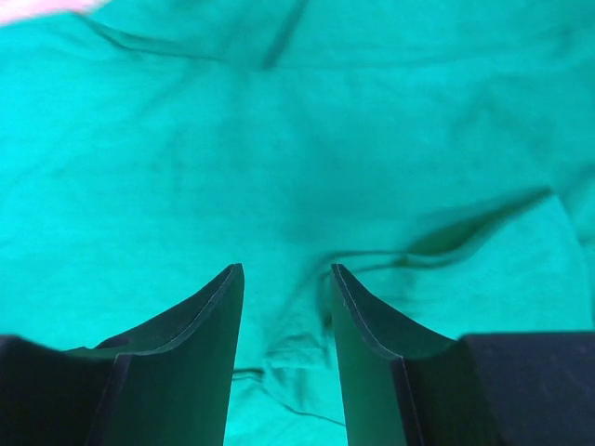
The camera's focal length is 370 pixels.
The straight-line distance between the gripper tips and the green cloth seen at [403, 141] is 8 cm.
